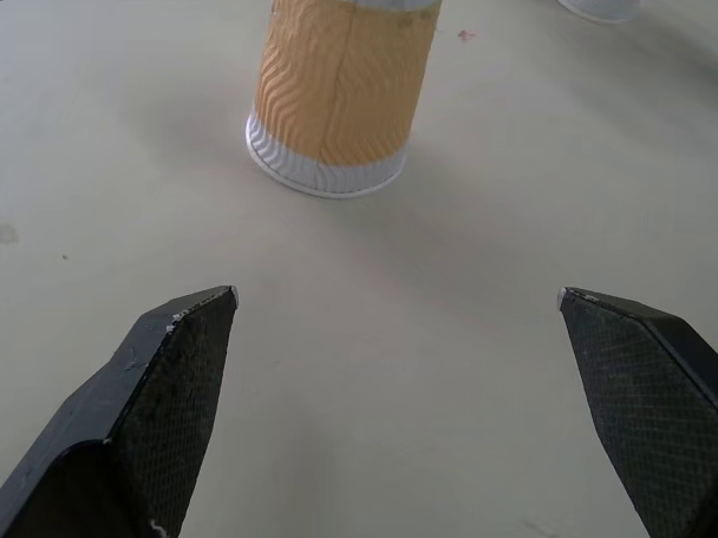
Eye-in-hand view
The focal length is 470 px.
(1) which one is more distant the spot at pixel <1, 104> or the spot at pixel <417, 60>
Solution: The spot at pixel <1, 104>.
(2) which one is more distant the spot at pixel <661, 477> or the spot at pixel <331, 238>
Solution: The spot at pixel <331, 238>.
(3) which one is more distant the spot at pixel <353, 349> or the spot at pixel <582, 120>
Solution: The spot at pixel <582, 120>.
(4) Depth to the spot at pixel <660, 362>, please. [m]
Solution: 0.070 meters.
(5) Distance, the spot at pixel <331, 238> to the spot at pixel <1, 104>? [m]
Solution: 0.160 meters.
